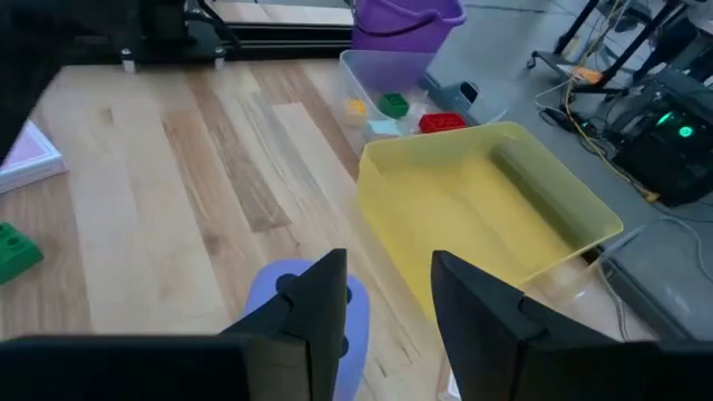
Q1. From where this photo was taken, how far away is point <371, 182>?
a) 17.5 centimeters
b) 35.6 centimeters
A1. b

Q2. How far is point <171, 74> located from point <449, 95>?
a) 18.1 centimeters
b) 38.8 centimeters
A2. b

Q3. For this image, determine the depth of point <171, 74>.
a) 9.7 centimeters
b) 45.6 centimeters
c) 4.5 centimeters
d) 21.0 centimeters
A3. b

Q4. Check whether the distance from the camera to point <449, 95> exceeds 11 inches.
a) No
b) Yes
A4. b

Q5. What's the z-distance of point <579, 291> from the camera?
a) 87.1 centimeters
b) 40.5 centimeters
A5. b

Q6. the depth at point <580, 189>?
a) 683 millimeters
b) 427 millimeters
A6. b

